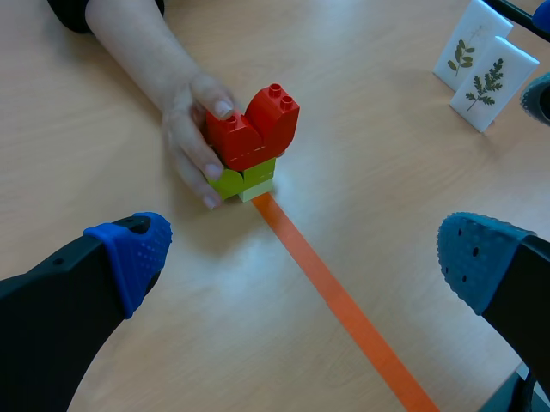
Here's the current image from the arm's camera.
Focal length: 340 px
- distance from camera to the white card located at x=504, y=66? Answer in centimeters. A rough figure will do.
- about 34 centimeters
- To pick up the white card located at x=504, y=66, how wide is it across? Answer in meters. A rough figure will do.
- about 0.05 meters
